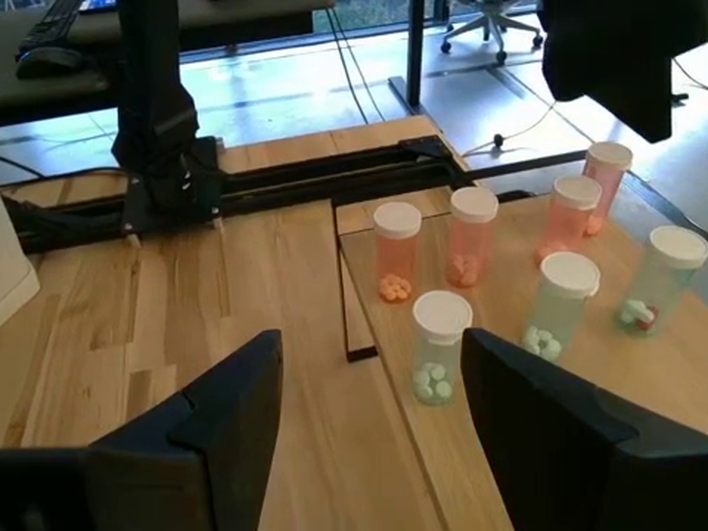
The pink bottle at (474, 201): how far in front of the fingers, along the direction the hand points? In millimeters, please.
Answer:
about 173 mm
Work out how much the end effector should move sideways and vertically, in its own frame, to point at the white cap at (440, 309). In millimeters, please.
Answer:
right: 38 mm; down: 38 mm
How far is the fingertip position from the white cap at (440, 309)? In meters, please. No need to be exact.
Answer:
about 0.11 m
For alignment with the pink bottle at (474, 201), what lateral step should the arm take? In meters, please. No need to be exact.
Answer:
right: 0.07 m
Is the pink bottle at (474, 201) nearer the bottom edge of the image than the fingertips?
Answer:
no
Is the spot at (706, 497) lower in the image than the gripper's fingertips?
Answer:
yes
